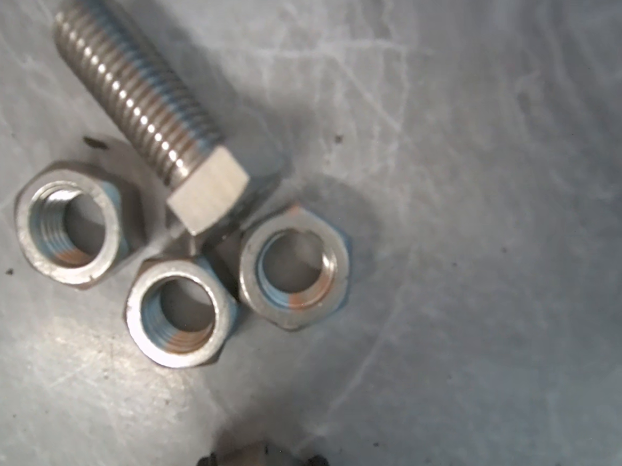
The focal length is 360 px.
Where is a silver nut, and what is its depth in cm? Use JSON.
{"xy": [295, 309], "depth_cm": 7.8}
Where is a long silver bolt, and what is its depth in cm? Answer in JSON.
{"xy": [106, 49], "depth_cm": 6.9}
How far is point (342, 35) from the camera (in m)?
0.077
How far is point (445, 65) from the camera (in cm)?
7.7
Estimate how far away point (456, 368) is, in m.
0.090
